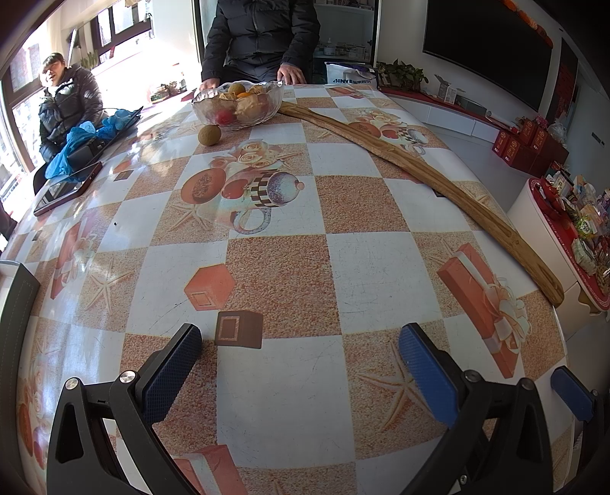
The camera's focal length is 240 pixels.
> I want to know how far the surface at x=144, y=227 is from the surface at x=154, y=227. No need to be exact.
Roughly 12 mm.
> I'd like to know how much farther the surface at x=144, y=227 is than the surface at x=174, y=434 from where the camera is. No need to be exact.
Roughly 78 mm.
> Camera-wise, the surface at x=140, y=99 or the surface at x=104, y=321, which is closer?
The surface at x=104, y=321.
> I'd like the distance from the camera to the surface at x=175, y=340. No need to be exact.
Roughly 88 mm.
